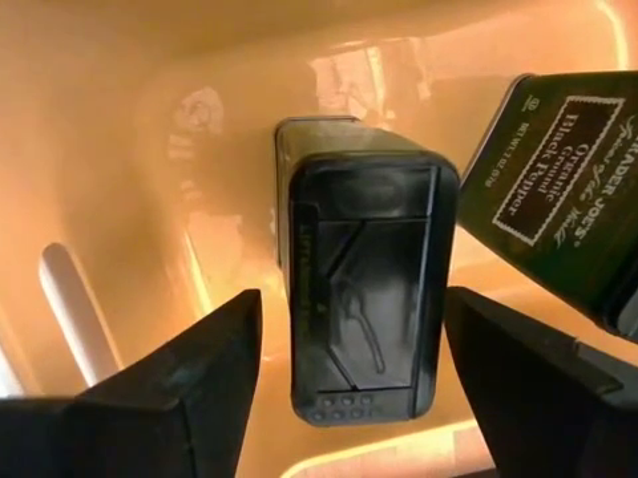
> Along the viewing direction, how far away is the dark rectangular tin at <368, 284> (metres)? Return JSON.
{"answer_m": 0.083}
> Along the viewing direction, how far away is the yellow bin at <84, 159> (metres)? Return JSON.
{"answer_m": 0.111}
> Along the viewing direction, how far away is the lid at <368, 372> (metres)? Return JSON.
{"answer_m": 0.089}
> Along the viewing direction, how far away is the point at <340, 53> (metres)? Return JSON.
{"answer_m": 0.147}
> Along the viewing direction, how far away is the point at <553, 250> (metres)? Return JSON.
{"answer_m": 0.113}
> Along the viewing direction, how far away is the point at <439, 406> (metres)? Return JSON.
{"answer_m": 0.147}
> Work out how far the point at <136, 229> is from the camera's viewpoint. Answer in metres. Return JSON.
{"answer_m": 0.136}
